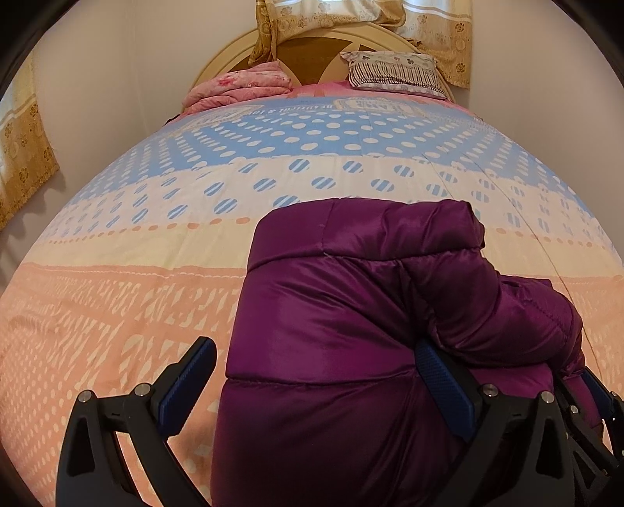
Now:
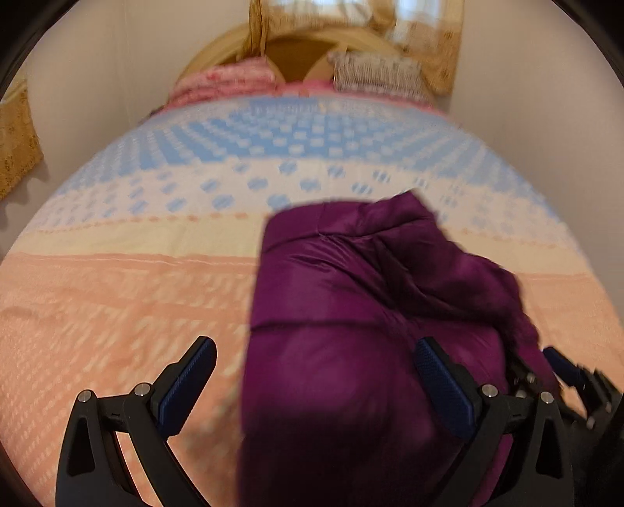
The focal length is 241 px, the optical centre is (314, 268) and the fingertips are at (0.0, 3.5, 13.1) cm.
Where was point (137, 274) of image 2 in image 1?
[131, 288]
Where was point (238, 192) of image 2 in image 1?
[243, 195]
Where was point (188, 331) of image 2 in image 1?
[175, 355]
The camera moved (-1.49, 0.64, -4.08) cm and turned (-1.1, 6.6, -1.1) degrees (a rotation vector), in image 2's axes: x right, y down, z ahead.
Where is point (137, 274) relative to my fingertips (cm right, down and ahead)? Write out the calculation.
Same point in image 1: (131, 288)
Lens distortion: too large to triangulate
Depth: about 21.3 cm
Right of the camera: about -19.5 cm
Down from the camera: about 0.6 cm
From the fingertips = (right, down, depth) - fingertips = (-19.5, 0.6, 21.3) - (0.0, 3.5, 13.1) = (-19.5, -2.9, 8.2) cm
Between the fingers? no
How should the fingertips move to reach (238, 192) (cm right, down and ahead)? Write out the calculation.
Same point in image 1: (243, 195)
Lens distortion: small
Without the rotation = (243, 195) rotated by (1.1, -6.6, 1.1) degrees = (213, 185)
Disparity in x = 213 - 238 = -25 px
Pixels from centre = 213 - 314 = -101 px
Depth = (focal length * move right - pixels from centre * move ahead) / disparity = (241 * (-1.49) - (-101) * (-4.08)) / (-25) = (-359.09 - 412.08) / (-25) = -771.17 / (-25) = 30.8 cm
Right of the camera: about -10.4 cm
Down from the camera: about -10.5 cm
From the fingertips = (right, down, depth) - fingertips = (-10.4, -10.5, 30.8) - (0.0, 3.5, 13.1) = (-10.4, -14.0, 17.7) cm
Between the fingers? no
